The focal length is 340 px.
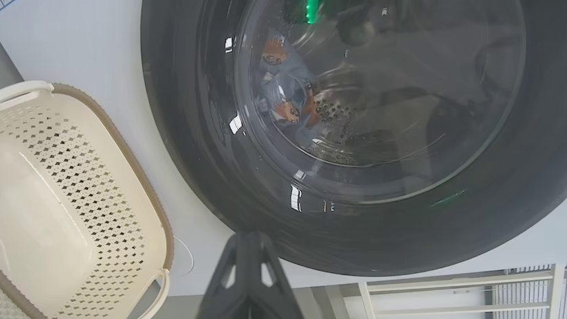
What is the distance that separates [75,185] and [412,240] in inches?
17.96

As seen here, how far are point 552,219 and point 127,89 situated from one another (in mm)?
524

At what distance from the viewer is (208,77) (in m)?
0.356

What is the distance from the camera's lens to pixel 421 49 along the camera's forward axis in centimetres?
35.1

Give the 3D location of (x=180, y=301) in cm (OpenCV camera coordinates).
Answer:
(-20.6, 28.6, 63.0)

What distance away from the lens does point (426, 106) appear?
370 millimetres

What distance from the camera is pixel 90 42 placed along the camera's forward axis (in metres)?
0.383

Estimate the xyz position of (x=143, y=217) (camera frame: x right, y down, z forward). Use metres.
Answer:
(-0.203, 0.085, 0.463)

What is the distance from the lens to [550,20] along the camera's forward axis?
0.289 m

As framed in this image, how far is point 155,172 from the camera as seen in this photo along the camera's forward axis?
45.4cm

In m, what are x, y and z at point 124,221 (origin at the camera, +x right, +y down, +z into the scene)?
(-0.235, 0.092, 0.467)

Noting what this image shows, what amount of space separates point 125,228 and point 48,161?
0.142 meters

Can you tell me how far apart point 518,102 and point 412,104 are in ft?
0.310

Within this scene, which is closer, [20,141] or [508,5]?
[508,5]

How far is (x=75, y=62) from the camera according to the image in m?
0.398

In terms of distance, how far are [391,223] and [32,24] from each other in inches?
19.53

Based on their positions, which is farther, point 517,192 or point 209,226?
point 209,226

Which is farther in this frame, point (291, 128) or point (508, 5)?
point (291, 128)

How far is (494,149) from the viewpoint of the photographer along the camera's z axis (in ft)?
1.138

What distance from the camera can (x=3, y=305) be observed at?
0.930 ft

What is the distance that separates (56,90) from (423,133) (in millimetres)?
412
